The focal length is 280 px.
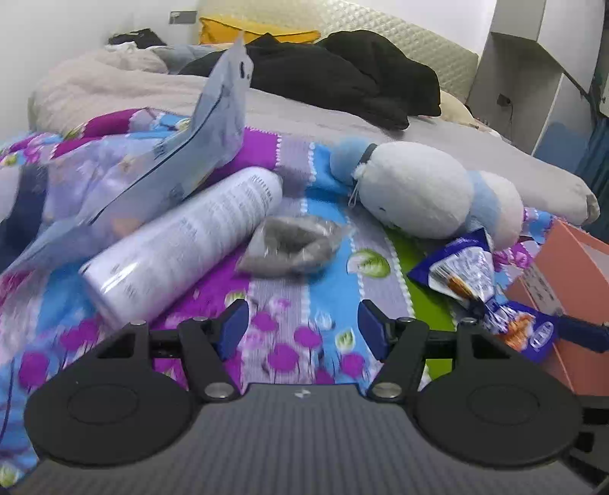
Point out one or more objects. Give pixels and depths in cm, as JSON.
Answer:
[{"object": "black garment", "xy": [343, 80], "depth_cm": 52.1}, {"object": "bed", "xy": [305, 114], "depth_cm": 45.8}, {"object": "flowered blanket", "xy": [297, 305], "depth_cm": 21.8}, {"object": "white cylindrical tube", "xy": [183, 244], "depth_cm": 18.3}, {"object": "pale blue snack bag", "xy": [213, 126], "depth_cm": 18.4}]

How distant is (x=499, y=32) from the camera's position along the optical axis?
1.176 m

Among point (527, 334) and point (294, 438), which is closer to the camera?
point (294, 438)

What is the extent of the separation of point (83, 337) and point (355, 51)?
779mm

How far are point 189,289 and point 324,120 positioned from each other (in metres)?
0.376

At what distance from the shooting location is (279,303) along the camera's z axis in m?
0.215

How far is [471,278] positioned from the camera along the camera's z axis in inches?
9.18

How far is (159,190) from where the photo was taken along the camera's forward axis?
0.176 meters

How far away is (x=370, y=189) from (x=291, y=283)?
0.135 m

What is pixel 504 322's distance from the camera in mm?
212

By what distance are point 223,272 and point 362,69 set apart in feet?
2.103

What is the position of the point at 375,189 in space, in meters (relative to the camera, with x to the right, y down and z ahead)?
(0.075, -0.051, 0.289)

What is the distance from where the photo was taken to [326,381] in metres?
0.173

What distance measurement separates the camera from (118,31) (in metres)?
1.043

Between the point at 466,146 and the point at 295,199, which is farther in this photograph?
the point at 466,146

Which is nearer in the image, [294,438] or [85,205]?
[294,438]

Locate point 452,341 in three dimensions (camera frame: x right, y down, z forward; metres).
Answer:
(0.053, 0.037, 0.087)

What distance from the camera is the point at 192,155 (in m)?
0.180
